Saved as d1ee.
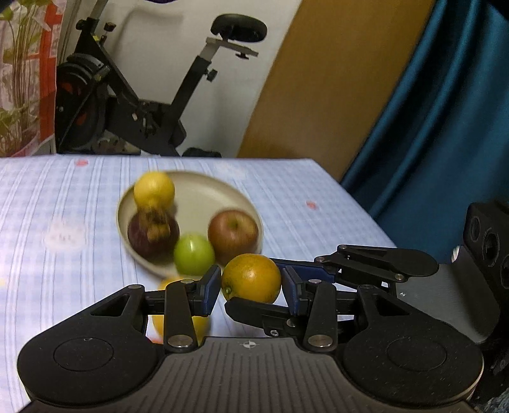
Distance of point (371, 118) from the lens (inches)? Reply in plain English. From the look of it, point (371, 118) is 21.2 in from the camera.
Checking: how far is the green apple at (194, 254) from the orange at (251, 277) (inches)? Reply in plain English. The distance separating the green apple at (194, 254) and the orange at (251, 277) is roughly 4.4 in.
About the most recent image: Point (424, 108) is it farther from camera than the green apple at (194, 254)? yep
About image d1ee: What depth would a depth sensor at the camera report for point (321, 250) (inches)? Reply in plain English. Point (321, 250) lies at roughly 14.5 in from the camera.
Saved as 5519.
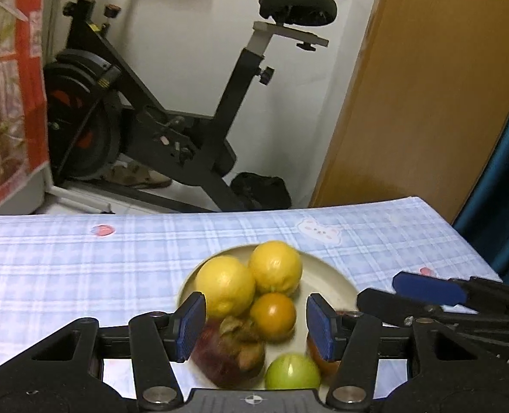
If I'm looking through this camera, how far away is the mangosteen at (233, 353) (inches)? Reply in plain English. The z-distance from the camera to the mangosteen at (233, 353) is 8.3 in.
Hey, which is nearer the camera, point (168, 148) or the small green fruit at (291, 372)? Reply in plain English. When point (168, 148) and the small green fruit at (291, 372) are compared by distance to the camera, the closer is the small green fruit at (291, 372).
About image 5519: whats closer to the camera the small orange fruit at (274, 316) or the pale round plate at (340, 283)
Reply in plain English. Depth-wise, of the small orange fruit at (274, 316) and the pale round plate at (340, 283), the nearer is the small orange fruit.
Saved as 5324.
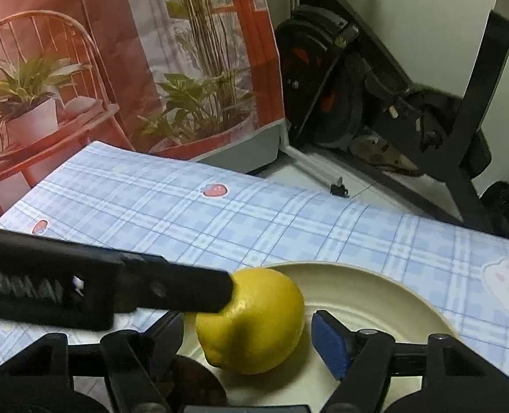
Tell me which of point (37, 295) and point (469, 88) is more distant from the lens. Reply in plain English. Of the two, point (37, 295) and point (469, 88), the farther is point (469, 88).
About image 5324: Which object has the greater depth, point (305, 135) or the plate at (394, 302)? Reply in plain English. From the camera's viewpoint, the farther of point (305, 135) and the plate at (394, 302) is point (305, 135).
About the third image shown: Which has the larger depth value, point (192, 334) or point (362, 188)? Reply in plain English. Measured from the camera, the farther of point (192, 334) and point (362, 188) is point (362, 188).
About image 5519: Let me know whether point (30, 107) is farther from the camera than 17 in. yep
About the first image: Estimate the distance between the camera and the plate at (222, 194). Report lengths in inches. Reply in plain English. From the look of it, the plate at (222, 194) is 14.3 in from the camera.
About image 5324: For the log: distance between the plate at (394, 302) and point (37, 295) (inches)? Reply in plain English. Between the plate at (394, 302) and point (37, 295), the distance is 6.9 in.
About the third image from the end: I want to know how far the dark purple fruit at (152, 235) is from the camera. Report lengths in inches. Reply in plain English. From the look of it, the dark purple fruit at (152, 235) is 8.6 in from the camera.
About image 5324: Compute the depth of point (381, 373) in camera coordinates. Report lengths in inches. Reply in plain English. The range from the camera to point (381, 373) is 2.7 in.
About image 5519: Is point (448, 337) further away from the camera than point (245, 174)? nope
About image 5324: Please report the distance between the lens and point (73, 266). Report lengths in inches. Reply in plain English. Seen from the camera, point (73, 266) lies at a depth of 2.7 in.
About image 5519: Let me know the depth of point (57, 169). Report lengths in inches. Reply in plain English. Point (57, 169) appears at a camera distance of 41.2 in.
